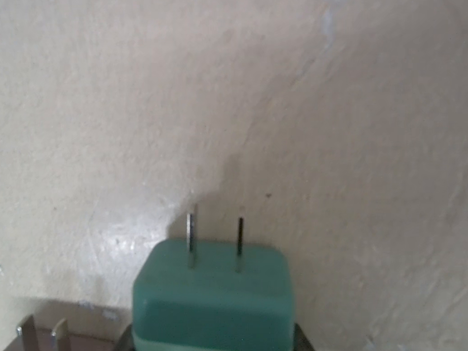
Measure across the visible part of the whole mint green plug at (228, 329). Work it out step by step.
Physical span ≈ 3.8 cm
Opposite edges: (132, 320), (292, 336)
Span in the image = sqrt((292 - 132)^2 + (336 - 320)^2) = 161 px
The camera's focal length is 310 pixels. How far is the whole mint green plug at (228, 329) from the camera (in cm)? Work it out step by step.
Distance = focal length * physical span / span in the image = 310 * 3.8 / 161 = 7.3 cm
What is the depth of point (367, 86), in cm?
8.2
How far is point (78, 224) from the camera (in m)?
0.107
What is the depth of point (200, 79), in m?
0.089
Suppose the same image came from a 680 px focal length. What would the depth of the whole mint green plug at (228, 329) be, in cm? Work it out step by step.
Distance = focal length * physical span / span in the image = 680 * 3.8 / 161 = 16.0 cm
